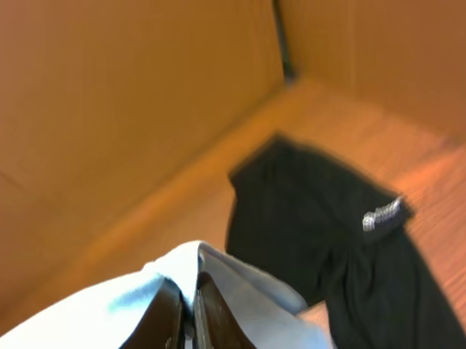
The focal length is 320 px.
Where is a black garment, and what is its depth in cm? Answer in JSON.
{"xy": [299, 236], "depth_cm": 58.8}
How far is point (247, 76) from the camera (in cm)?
76.0
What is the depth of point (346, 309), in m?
0.48
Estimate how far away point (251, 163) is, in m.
0.74
